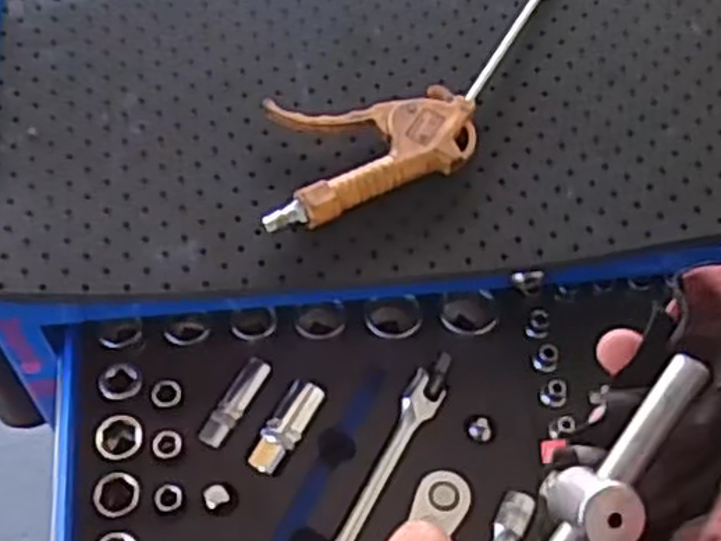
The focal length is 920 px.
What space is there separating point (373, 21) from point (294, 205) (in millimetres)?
194

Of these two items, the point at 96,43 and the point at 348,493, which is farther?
the point at 96,43

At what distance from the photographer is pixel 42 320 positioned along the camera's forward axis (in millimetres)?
560

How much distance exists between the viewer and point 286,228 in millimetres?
563

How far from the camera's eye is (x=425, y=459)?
1.894ft

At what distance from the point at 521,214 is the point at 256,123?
186mm

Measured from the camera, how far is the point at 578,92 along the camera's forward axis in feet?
2.075

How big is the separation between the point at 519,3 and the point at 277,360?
32.0 centimetres

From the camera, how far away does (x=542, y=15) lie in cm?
67.6

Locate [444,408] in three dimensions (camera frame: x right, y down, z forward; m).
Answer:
(0.055, 0.090, 0.598)

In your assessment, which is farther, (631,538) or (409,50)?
(409,50)

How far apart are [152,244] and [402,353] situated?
7.10 inches

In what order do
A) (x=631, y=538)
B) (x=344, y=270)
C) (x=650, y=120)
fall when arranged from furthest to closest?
(x=650, y=120), (x=344, y=270), (x=631, y=538)

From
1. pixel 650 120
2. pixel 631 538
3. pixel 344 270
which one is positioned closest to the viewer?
pixel 631 538

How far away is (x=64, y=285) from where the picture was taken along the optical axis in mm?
532

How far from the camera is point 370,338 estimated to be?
24.40 inches

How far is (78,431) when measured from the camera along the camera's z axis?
0.565m

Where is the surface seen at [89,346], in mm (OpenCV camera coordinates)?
(-177, 50, 599)

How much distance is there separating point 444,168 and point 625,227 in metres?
0.119

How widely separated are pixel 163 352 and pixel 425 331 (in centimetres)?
17.5

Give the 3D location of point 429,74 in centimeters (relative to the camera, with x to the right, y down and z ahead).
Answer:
(4.8, -13.8, 64.7)

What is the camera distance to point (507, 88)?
0.637m

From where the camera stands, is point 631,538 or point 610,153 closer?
point 631,538
